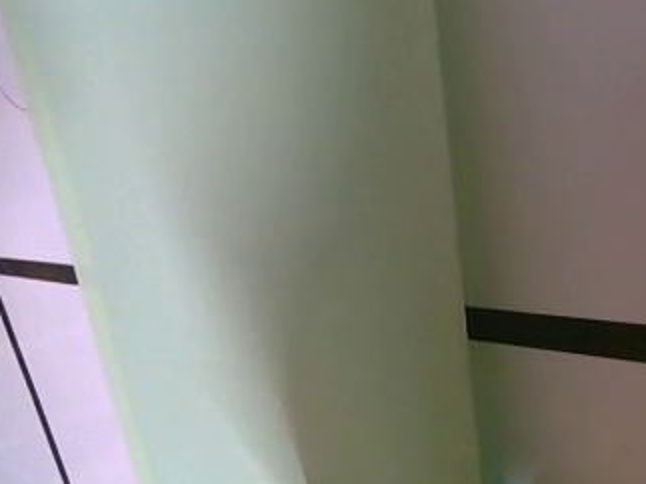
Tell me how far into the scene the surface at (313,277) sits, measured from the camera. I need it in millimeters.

approximately 97 millimeters

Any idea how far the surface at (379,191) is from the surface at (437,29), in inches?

approximately 0.7 inches

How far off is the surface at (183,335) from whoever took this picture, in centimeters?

approximately 12.6 centimeters

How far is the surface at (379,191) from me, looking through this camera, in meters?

approximately 0.086 meters

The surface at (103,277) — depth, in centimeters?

approximately 14.0 centimeters

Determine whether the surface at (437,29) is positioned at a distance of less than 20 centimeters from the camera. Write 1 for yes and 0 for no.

1

